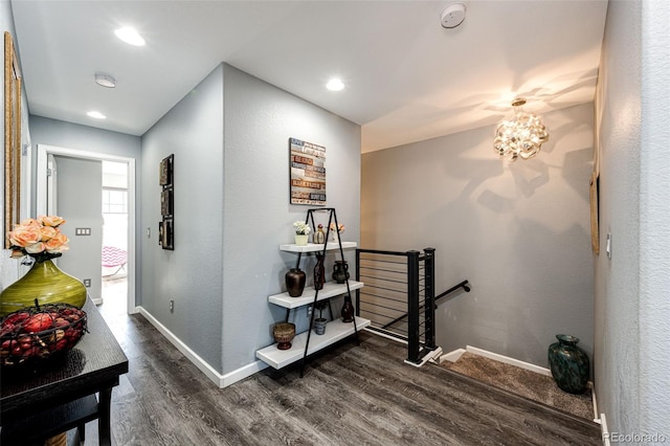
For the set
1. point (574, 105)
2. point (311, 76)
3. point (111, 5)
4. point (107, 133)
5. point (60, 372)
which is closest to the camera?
point (60, 372)

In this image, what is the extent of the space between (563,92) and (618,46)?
1665mm

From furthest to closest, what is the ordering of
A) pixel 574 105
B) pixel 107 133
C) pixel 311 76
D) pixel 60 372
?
pixel 107 133 → pixel 574 105 → pixel 311 76 → pixel 60 372

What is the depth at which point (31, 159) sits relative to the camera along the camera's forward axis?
3.11 m

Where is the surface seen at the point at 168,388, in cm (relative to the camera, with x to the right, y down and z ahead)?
(-130, 129, 216)

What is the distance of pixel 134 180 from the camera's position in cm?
384

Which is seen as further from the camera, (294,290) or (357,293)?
(357,293)

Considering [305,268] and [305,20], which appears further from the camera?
[305,268]

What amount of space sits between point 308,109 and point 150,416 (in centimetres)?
283

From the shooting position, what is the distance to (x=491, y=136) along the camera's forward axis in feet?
11.6

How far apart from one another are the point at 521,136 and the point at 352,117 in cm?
176

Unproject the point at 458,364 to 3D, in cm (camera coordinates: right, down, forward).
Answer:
(149, 172, 336)

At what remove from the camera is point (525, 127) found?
8.67ft

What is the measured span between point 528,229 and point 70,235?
6.48 m

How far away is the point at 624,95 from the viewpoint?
121 cm

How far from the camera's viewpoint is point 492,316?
3.51m

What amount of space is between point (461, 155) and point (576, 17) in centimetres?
211

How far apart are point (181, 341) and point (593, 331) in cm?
418

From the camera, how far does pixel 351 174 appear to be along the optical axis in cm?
339

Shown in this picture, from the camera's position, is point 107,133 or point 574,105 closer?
point 574,105

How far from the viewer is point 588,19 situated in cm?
174

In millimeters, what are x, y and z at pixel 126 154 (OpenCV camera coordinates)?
(-2848, -935, 3791)

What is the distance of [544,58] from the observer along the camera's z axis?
215 cm
